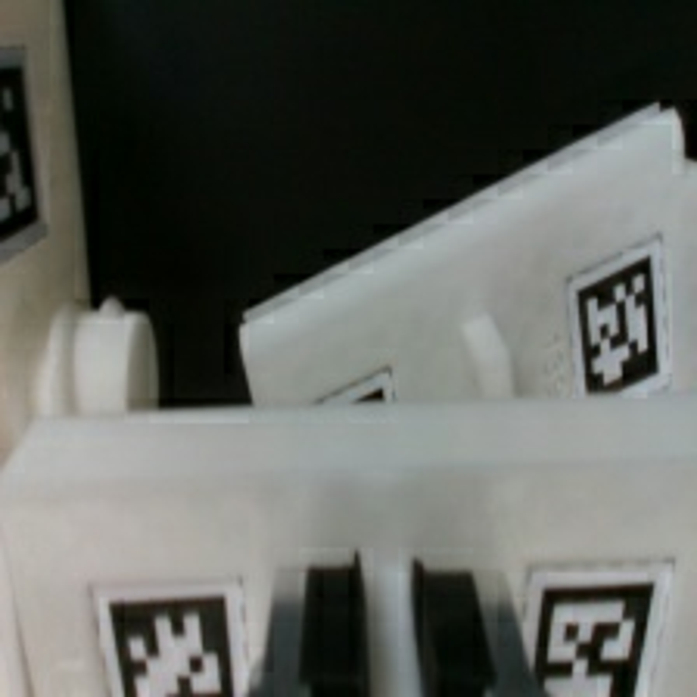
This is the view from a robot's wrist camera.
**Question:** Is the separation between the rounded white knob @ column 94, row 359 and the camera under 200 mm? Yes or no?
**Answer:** Yes

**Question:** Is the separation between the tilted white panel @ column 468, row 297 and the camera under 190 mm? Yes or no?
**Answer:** Yes

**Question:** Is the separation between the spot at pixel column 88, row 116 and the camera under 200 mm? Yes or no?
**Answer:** Yes

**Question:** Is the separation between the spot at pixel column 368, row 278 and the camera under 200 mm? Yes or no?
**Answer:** Yes

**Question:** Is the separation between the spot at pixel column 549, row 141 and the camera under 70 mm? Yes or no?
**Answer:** No

